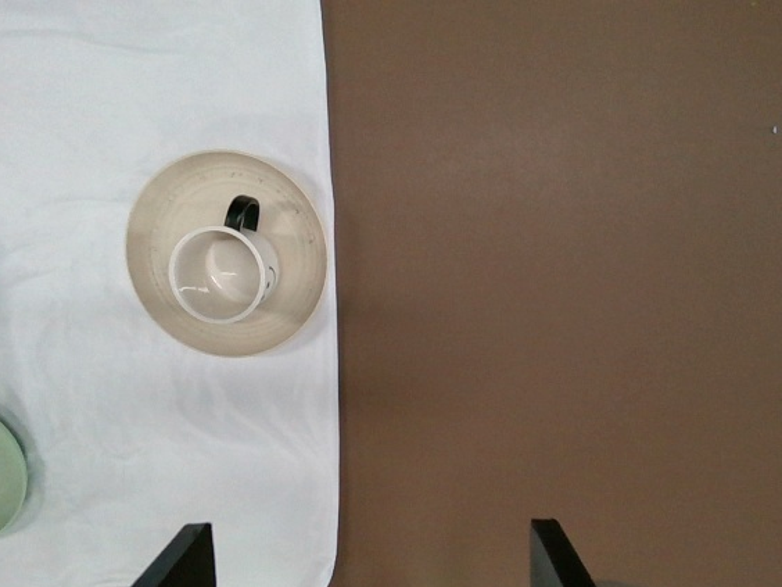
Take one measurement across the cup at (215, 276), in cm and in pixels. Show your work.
Actual size ≈ 10.8 cm
Opposite edges: (179, 303), (266, 239)
Size in the image = √((266 − 179)² + (303 − 239)²) = 108 px
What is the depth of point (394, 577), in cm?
69.8
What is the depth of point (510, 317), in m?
0.623
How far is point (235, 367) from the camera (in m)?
0.638
